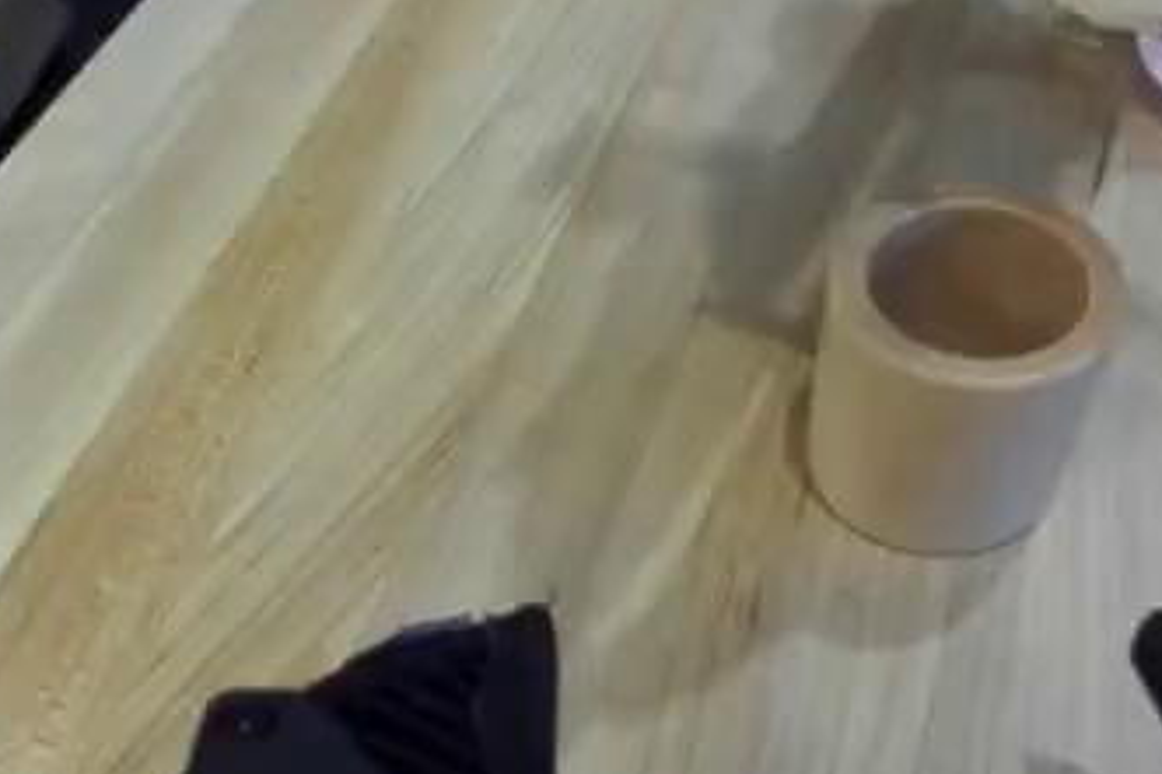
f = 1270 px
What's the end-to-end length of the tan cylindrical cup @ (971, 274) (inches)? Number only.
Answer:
3.0
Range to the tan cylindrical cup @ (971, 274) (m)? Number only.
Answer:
0.279
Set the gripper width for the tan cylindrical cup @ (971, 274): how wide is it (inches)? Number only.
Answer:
2.0
